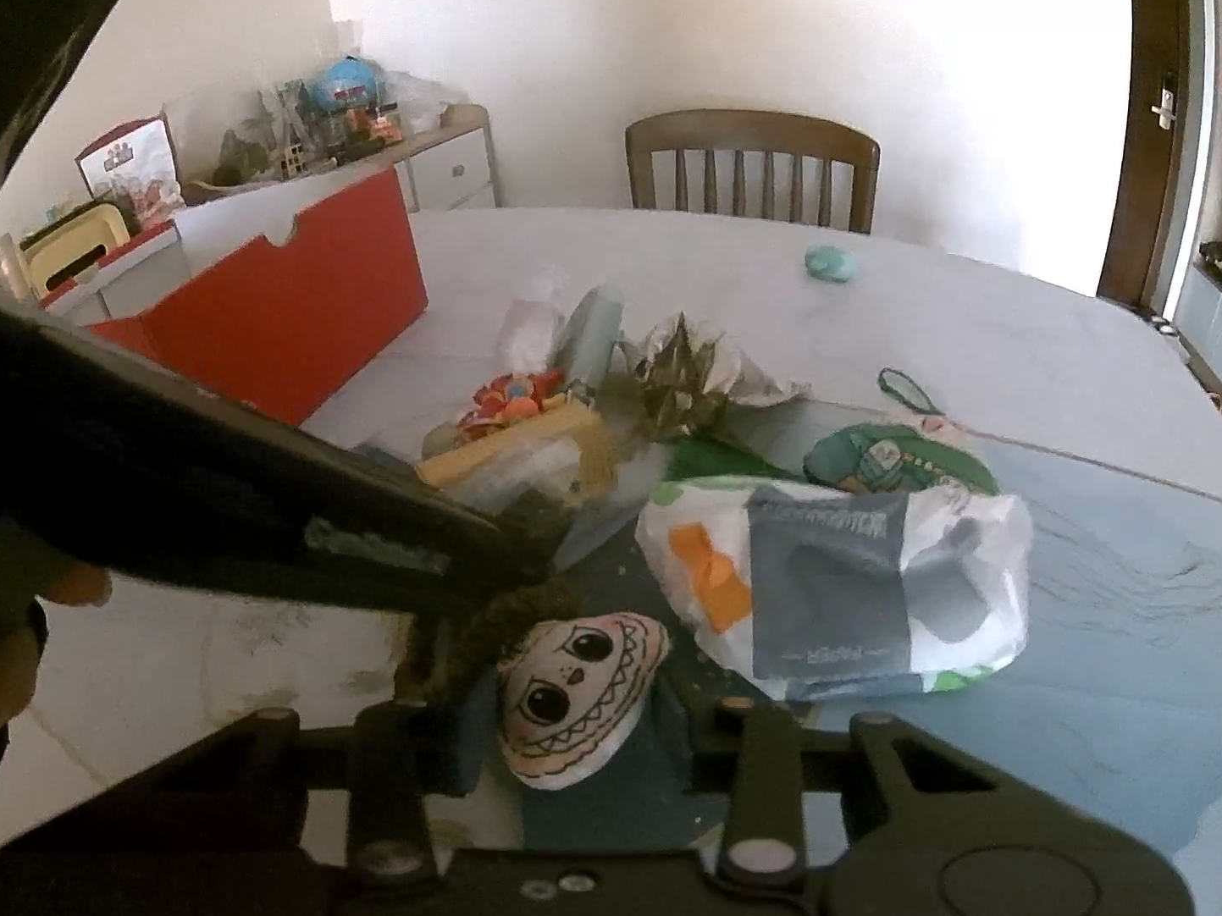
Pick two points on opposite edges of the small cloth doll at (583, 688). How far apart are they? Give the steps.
Actual size ≈ 3.5 cm
Endpoints: (582, 617), (586, 778)
Apparent size = √((586 − 582)² + (778 − 617)²) = 161 px
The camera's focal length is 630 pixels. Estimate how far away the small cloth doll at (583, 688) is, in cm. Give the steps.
Depth = focal length × actual size ÷ apparent size = 630 × 3.5 ÷ 161 = 13.7 cm
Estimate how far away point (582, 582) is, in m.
0.224
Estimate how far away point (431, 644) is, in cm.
20.0
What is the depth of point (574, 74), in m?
0.978
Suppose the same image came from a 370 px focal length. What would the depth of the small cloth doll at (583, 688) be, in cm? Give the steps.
Depth = focal length × actual size ÷ apparent size = 370 × 3.5 ÷ 161 = 8.0 cm
